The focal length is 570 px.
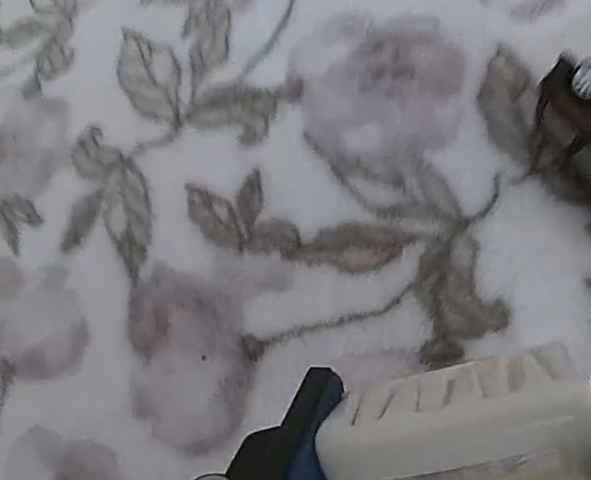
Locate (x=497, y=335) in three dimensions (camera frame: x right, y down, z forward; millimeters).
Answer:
(61, 30, 163)

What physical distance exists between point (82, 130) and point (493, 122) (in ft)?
0.54

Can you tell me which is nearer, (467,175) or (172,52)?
(467,175)

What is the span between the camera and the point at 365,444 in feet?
0.30

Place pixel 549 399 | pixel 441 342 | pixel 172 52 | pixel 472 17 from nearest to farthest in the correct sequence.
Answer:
pixel 549 399 < pixel 441 342 < pixel 472 17 < pixel 172 52

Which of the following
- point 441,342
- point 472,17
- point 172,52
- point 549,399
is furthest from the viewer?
point 172,52

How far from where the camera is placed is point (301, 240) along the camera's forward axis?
186 mm

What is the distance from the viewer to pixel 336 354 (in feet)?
0.57

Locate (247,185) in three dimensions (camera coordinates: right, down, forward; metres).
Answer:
(-0.017, -0.019, 0.197)

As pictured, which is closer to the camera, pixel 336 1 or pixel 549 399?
pixel 549 399

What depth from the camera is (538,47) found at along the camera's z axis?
0.618 ft

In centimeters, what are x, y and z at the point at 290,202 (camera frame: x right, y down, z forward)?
(-0.2, -1.3, 19.1)

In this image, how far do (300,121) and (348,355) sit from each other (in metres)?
0.08

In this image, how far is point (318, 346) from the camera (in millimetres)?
175

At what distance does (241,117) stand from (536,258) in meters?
0.12

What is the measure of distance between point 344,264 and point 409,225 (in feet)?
0.08

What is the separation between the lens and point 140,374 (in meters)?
0.19

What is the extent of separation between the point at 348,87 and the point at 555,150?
77 millimetres

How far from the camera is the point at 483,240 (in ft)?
0.57

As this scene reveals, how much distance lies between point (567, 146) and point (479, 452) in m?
0.11

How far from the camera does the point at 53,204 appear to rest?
21.6 centimetres

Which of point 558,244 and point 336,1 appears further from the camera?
point 336,1

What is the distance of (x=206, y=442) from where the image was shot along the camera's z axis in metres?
0.17
